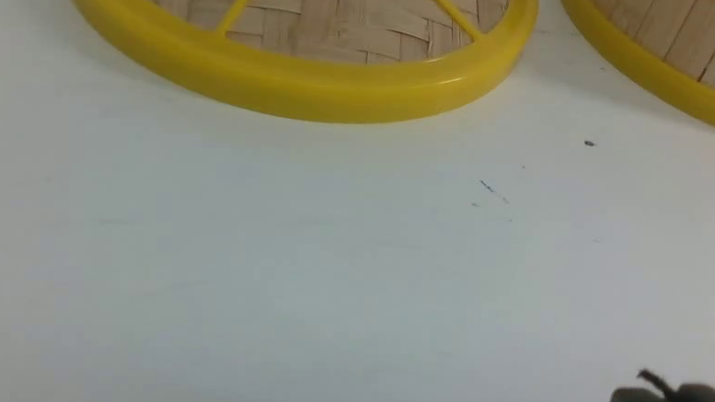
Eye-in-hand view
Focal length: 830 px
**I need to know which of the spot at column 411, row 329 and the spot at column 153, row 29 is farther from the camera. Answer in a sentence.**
The spot at column 153, row 29 is further away.

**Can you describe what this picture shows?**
A pale, slightly marked surface with parts of two round, woven items with colored rims along the top edge, and a dark object just peeking in at the bottom right corner.

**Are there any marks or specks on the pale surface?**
Yes, a few small ones.

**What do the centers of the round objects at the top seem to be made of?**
They seem to be made of woven bamboo or a similar plant fiber.

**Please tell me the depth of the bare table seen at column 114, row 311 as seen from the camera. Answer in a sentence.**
Its depth is about 234 mm.

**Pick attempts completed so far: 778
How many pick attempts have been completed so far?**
778 pick attempts

